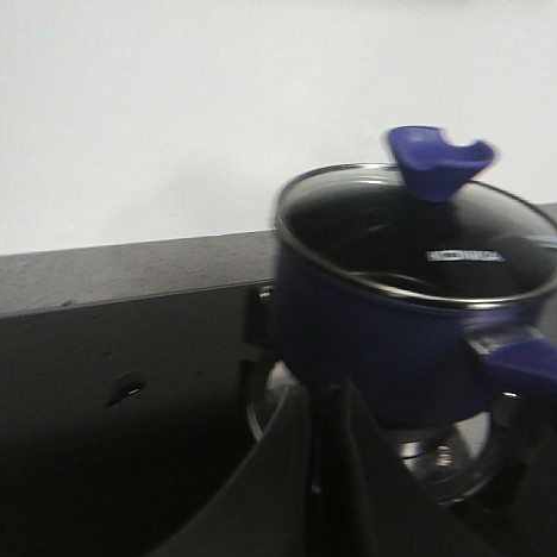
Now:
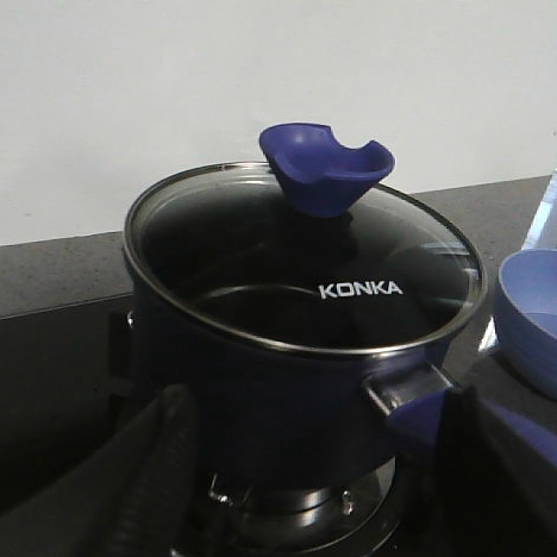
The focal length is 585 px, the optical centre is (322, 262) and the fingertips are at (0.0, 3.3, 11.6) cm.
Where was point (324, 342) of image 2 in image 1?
[433, 293]
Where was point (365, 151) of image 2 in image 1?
[472, 149]
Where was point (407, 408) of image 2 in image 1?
[503, 349]
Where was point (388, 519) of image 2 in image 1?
[480, 471]
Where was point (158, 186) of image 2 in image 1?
[300, 178]
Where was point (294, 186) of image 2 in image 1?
[412, 173]
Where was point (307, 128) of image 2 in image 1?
[423, 130]
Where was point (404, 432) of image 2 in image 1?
[499, 369]
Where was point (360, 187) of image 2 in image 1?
[467, 174]
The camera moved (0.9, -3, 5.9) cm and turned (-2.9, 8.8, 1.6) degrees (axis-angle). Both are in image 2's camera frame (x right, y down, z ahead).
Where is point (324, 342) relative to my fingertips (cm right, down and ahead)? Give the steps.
Same point in image 1: (433, 293)
Lens distortion: small
Corrected for the turn = (433, 293) rotated by (2.9, -8.8, -1.6) degrees = (342, 261)
Shift in y = 261 − 342 = -81 px
Pixels from centre = 261 − 262 = -1 px
Depth = (focal length × move down − pixels from centre × move ahead) / shift = (585 × (-3) − (-1) × 5.9) / (-81) = (-1755 − (-5.9)) / (-81) = -1749.1 / (-81) = 21.6 cm
Right of the camera = (x − centre x) × depth / focal length = (324 − 322) × 21.6 / 585 = 0.1 cm
Down from the camera = (y − centre y) × depth / focal length = (342 − 262) × 21.6 / 585 = 3.0 cm
Offset = (right, down, depth) − fingertips = (0.1, 3.0, 21.6) − (0.0, 3.3, 11.6) = (0.1, -0.3, 10.0) cm
Would closing now pinch that exact spot? no
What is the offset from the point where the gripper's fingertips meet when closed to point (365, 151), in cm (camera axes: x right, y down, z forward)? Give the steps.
Same point in image 1: (472, 149)
Lens distortion: small
Corrected for the turn = (472, 149) rotated by (2.9, -8.8, -1.6) degrees = (377, 118)
Shift in y = 118 − 151 = -33 px
Pixels from centre = 118 − 262 = -144 px
Depth = (focal length × move down − pixels from centre × move ahead) / shift = (585 × (-3) − (-144) × 5.9) / (-33) = (-1755 − (-849.6)) / (-33) = -905.4 / (-33) = 27.4 cm
Right of the camera = (x − centre x) × depth / focal length = (365 − 322) × 27.4 / 585 = 2.0 cm
Down from the camera = (y − centre y) × depth / focal length = (151 − 262) × 27.4 / 585 = -5.2 cm
Offset = (right, down, depth) − fingertips = (2.0, -5.2, 27.4) − (0.0, 3.3, 11.6) = (2.0, -8.5, 15.8) cm
Would closing now pinch that exact spot? no
